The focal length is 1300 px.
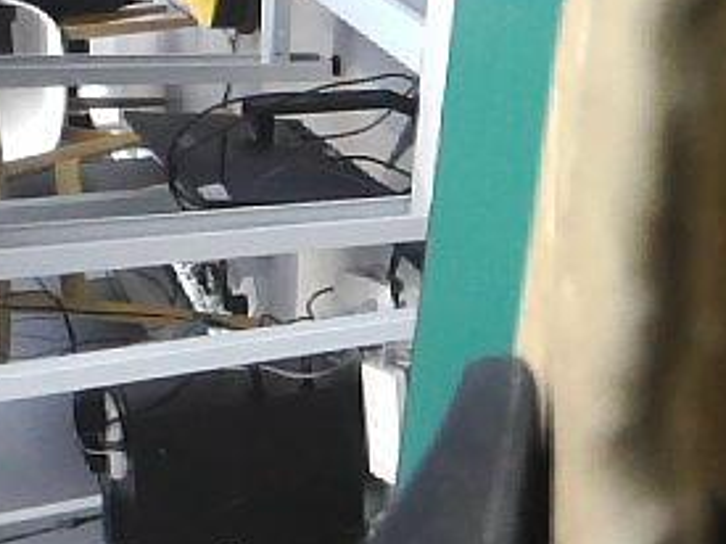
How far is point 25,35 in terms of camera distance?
351.7 centimetres

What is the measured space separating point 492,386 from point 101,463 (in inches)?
108.90

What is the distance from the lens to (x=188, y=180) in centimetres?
243.1

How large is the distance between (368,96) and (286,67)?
44.0cm

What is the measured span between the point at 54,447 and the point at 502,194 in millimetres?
2586

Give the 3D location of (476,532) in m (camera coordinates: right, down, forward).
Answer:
(0.008, 0.017, 0.088)

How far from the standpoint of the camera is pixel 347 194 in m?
2.18

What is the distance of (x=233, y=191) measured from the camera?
2267 millimetres

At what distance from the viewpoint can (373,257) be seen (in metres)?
2.28

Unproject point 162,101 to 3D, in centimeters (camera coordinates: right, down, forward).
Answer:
(-49.2, -42.4, 329.4)

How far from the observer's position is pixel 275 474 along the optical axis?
8.467ft

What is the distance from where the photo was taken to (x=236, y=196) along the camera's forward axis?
224.4 centimetres

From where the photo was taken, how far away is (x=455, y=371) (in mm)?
579

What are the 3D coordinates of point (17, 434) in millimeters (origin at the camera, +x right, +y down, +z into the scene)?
(-724, 335, 2996)

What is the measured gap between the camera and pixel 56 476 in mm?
2912
